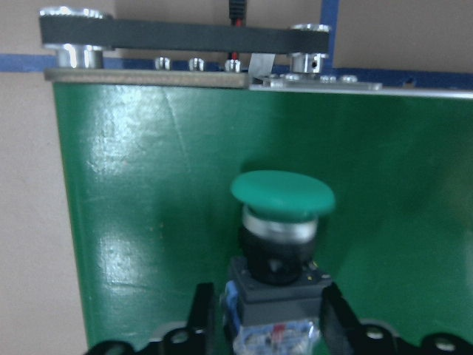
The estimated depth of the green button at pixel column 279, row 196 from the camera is 14 cm.
